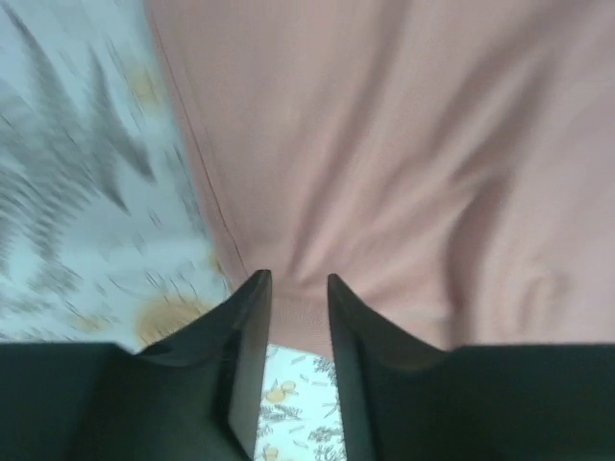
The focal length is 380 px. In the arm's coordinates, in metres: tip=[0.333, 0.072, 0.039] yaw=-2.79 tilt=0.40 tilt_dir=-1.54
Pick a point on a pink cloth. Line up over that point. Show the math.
Pink cloth: pixel (415, 149)
Spot straight below the gripper: (287, 236)
Offset right in the picture: about 0.057 m
Offset up in the picture: about 0.041 m
Picture right, in the arm's axes = (cos(yaw), sin(yaw)) = (cos(-2.79), sin(-2.79)) = (-0.939, -0.344)
Picture up, in the arm's axes = (-sin(yaw), cos(yaw)) = (0.344, -0.939)
Move = offset right * picture right + offset up * picture up = 0.057 * (-0.939, -0.344) + 0.041 * (0.344, -0.939) = (-0.039, -0.058) m
Goal = tip + move = (0.333, 0.072) + (-0.039, -0.058) = (0.294, 0.014) m
Length of the move = sqrt((-0.039)^2 + (-0.058)^2) = 0.070 m
Lined up before moving (within 0.02 m)? 0.070 >= 0.02, so no
